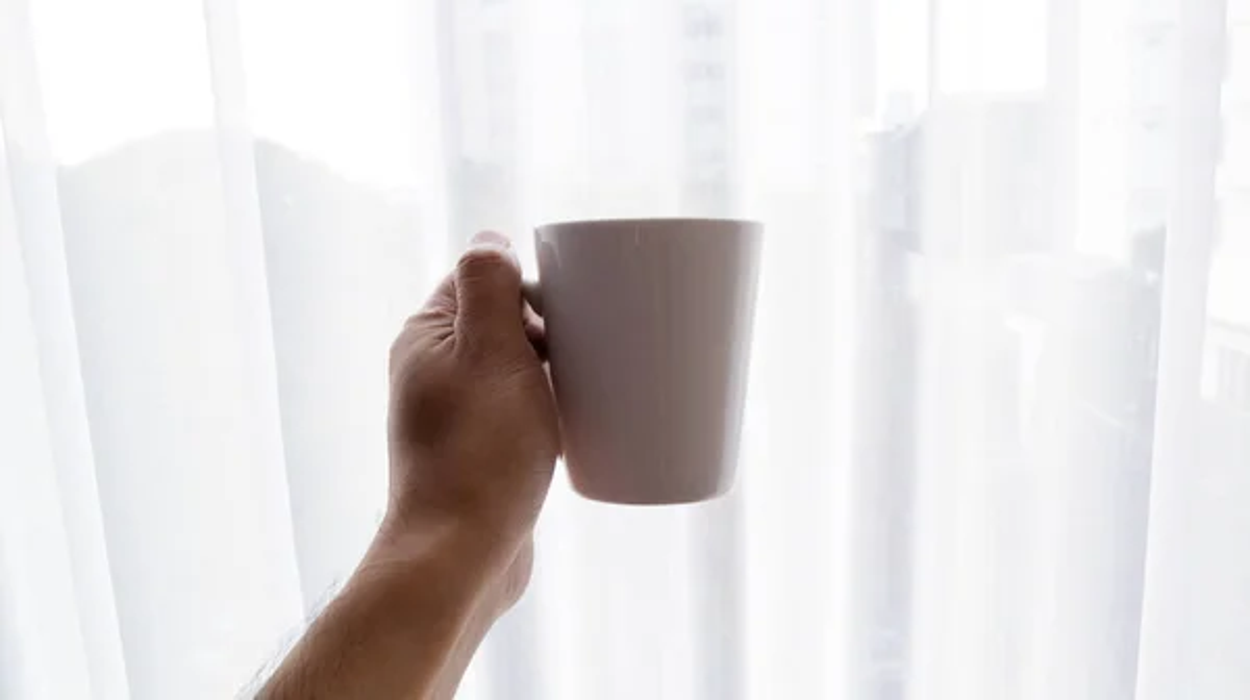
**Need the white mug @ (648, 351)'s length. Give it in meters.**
Approximately 0.107 m

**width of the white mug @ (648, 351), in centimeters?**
Approximately 7.6 cm

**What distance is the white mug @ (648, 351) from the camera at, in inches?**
Approximately 16.5 in

